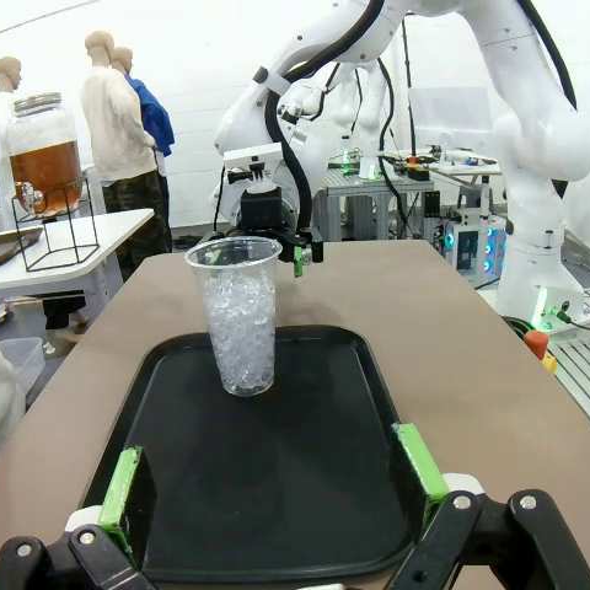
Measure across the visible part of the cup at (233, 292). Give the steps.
Physical size ≈ 16.3 cm
Edges: (233, 237), (233, 395)
Apparent size = 395 − 237 = 158 px
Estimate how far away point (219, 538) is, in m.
0.296
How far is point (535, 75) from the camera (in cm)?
53.4
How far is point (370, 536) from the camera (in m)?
0.286
